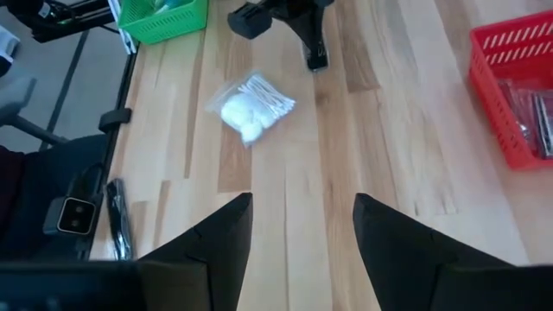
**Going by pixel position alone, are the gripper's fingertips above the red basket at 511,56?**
no

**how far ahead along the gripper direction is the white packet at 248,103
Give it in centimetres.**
27.7 centimetres

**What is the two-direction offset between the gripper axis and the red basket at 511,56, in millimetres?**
right by 249 millimetres, then up by 51 millimetres

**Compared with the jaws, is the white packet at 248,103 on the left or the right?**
left

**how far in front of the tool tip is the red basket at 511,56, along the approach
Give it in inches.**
9.1 inches

